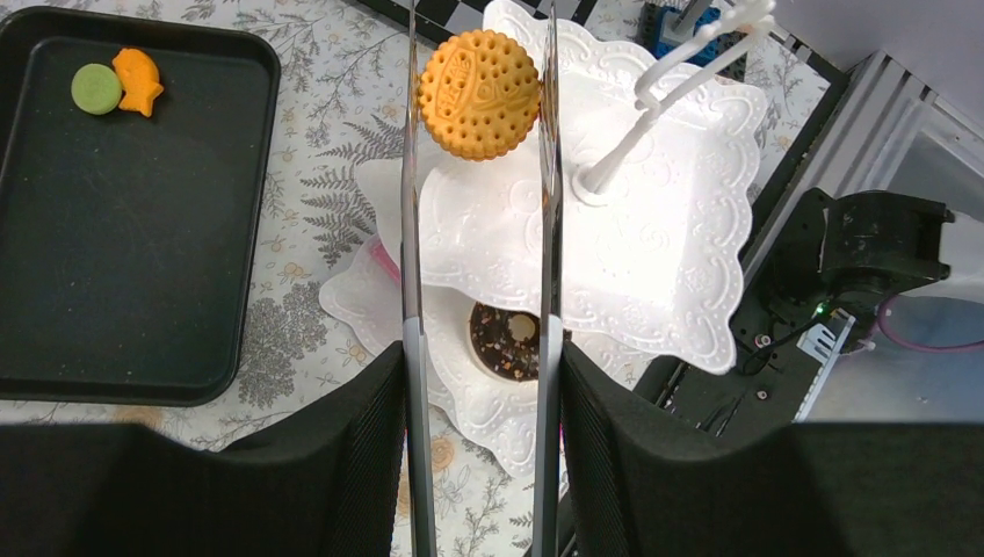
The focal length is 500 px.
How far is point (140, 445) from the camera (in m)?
0.038
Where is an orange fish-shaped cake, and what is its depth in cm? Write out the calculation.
Location: (135, 66)
Endpoints: (134, 48), (143, 115)
Apparent size = √((143 - 134)² + (115 - 48)²) = 68 px
Actual size ≈ 6.1 cm
Depth = focal length × actual size / apparent size = 500 × 6.1 / 68 = 44.9 cm
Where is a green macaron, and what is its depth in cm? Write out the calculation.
Location: (96, 89)
Endpoints: (71, 89), (121, 89)
Apparent size = 121 - 71 = 50 px
Actual size ≈ 4.4 cm
Depth = focal length × actual size / apparent size = 500 × 4.4 / 50 = 44.0 cm
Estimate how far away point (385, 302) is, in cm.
44.9
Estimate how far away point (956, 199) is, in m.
0.579
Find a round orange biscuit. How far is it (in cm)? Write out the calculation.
Location: (479, 86)
Endpoints: (419, 95), (538, 95)
Apparent size = 538 - 419 = 119 px
Actual size ≈ 4.4 cm
Depth = focal length × actual size / apparent size = 500 × 4.4 / 119 = 18.5 cm
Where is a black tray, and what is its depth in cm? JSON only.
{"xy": [131, 190], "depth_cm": 44.7}
